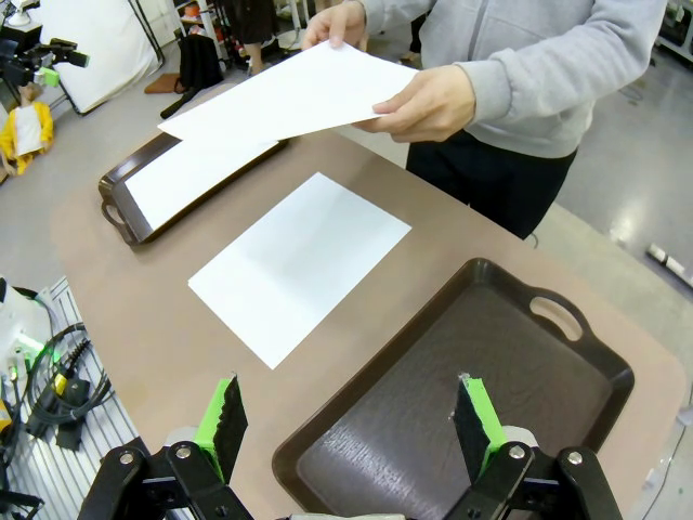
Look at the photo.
Operator: Which is nearer in depth, the spot at pixel 248,29 or the spot at pixel 106,185? Answer in a sentence.
Robot: Of the two, the spot at pixel 248,29 and the spot at pixel 106,185, the one nearest the camera is the spot at pixel 106,185.
Operator: Which is nearer in depth, the spot at pixel 653,452 or the spot at pixel 37,242? Answer in a sentence.
Robot: Of the two, the spot at pixel 653,452 and the spot at pixel 37,242, the one nearest the camera is the spot at pixel 653,452.
Operator: Which is nearer in depth, the spot at pixel 635,229 or the spot at pixel 92,160? Answer in a sentence.
Robot: Of the two, the spot at pixel 635,229 and the spot at pixel 92,160, the one nearest the camera is the spot at pixel 635,229.
Operator: Camera-to-spot at pixel 261,18 range? Give it in m. Answer in a sentence.
Robot: The estimated depth of the spot at pixel 261,18 from the camera is 1.98 m.
Operator: If you stretched a string from the spot at pixel 261,18 straight to the spot at pixel 92,160, how long would it be? Give it in m. Answer in a sentence.
Robot: The spot at pixel 261,18 and the spot at pixel 92,160 are 1.66 m apart.
Operator: Please determine how far apart the spot at pixel 37,242 and the spot at pixel 248,29 are. Give it in m. Answer in a sentence.
Robot: The 3D distance between the spot at pixel 37,242 and the spot at pixel 248,29 comes to 1.98 m.
